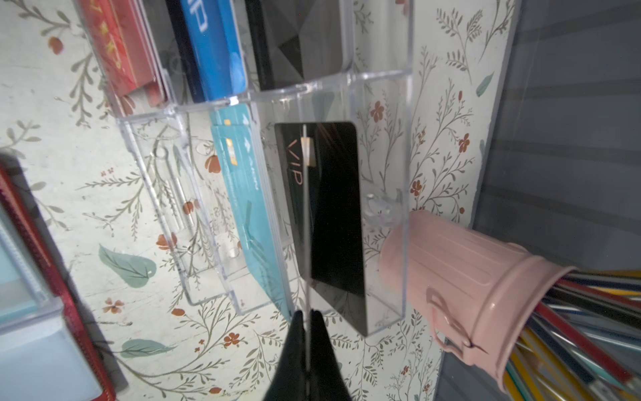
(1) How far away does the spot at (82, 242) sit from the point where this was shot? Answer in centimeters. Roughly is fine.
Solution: Roughly 13 cm.
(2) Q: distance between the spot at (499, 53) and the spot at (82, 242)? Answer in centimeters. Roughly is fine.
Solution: It's about 38 cm.
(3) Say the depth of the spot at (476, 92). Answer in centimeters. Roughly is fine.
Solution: Maybe 23 cm.
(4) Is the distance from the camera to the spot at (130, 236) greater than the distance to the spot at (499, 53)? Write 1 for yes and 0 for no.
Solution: 0
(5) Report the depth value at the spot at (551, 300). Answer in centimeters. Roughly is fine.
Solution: Approximately 13 cm.
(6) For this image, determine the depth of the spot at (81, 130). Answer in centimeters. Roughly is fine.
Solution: 12 cm, roughly.
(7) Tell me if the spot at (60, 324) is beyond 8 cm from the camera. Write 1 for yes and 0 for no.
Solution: 1
